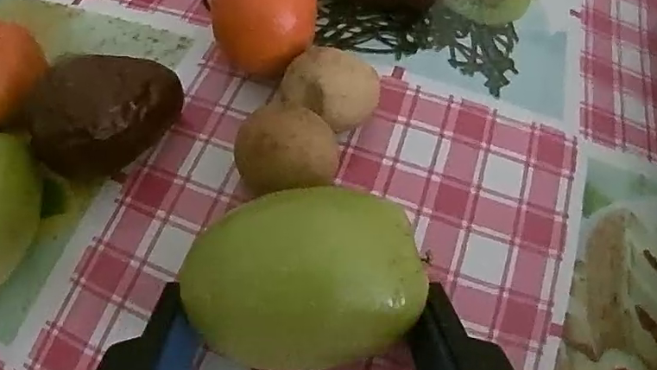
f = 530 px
1. How much is the width of the green mango @ x=308, y=278? (Unit: cm) Answer in JSON.
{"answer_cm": 4.7}
